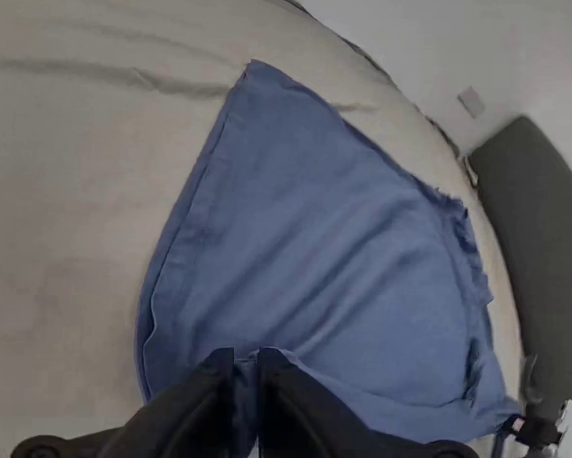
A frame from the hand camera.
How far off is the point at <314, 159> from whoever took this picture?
The depth is 310 mm.
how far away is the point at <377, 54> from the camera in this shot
Roughly 1067 mm from the viewpoint.
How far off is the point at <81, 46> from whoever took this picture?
Roughly 192 mm.
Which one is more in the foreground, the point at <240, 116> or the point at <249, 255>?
The point at <249, 255> is nearer the lens.
